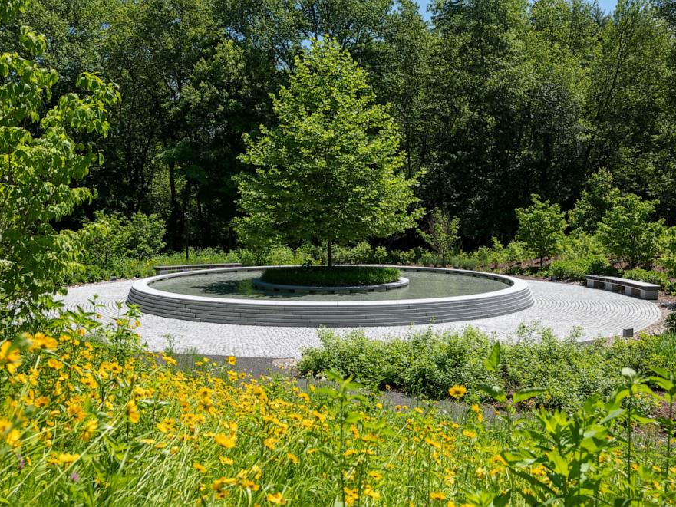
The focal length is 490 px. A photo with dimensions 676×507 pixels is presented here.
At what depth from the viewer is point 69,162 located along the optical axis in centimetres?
485

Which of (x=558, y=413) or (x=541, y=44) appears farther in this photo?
(x=541, y=44)

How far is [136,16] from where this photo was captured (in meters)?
33.9

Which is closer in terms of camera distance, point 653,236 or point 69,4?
point 653,236

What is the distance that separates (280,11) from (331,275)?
75.4 ft

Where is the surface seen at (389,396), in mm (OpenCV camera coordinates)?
(684, 1906, 6548)

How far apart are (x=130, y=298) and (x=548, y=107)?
1150 inches

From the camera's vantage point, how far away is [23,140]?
4924 mm

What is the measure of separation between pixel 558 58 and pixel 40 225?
129 ft

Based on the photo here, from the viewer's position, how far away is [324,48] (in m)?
19.2

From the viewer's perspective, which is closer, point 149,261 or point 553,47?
point 149,261

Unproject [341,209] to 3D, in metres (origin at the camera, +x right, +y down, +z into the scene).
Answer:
(0.10, -1.50, 16.47)

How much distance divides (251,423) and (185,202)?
34974mm

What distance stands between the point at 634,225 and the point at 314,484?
20207mm

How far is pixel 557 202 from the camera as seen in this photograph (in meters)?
33.6

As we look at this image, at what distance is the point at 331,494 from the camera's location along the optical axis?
2.36 meters

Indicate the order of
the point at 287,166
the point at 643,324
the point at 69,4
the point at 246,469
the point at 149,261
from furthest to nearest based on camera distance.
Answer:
1. the point at 69,4
2. the point at 149,261
3. the point at 287,166
4. the point at 643,324
5. the point at 246,469

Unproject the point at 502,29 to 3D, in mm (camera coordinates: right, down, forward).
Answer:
(11858, -16124, 35451)

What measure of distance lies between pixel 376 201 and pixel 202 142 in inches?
845

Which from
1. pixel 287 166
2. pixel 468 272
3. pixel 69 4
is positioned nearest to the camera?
pixel 287 166

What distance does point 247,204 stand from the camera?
1736cm

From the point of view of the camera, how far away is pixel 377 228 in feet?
55.6

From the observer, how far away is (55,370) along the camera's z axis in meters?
3.37
